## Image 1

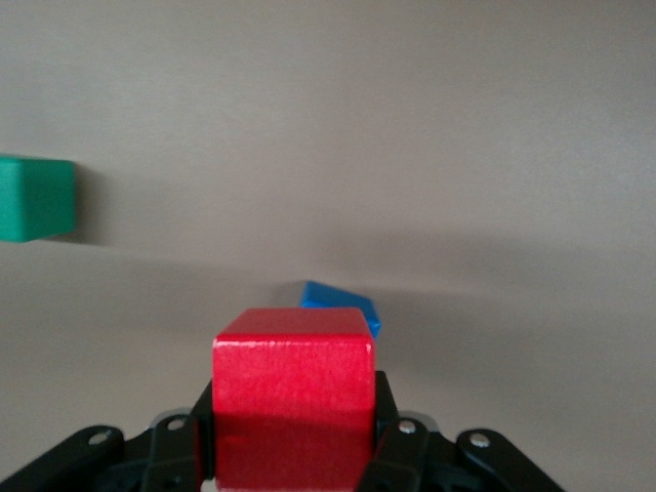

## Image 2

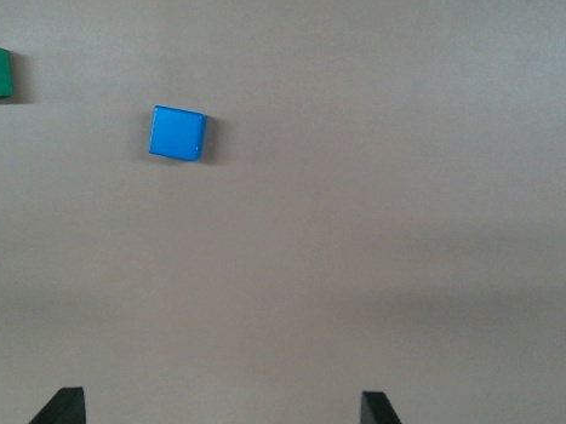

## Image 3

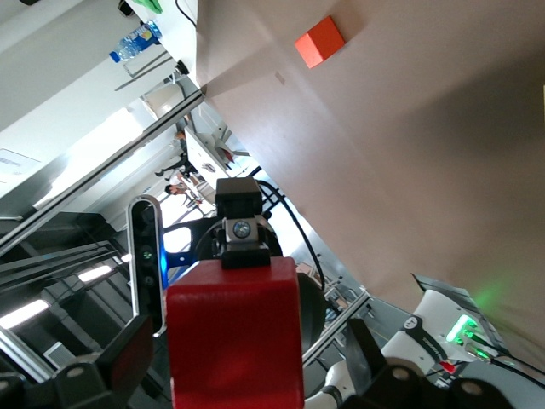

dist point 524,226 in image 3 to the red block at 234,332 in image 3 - 49.8 cm
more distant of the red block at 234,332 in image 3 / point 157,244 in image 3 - point 157,244 in image 3
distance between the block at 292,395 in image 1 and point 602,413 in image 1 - 29.9 cm
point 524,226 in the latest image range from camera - 46.7 cm
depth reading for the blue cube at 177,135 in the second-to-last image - 47.4 cm
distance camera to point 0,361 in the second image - 56.2 cm
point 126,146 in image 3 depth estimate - 130.5 cm
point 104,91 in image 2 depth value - 51.0 cm
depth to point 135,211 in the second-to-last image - 53.5 cm
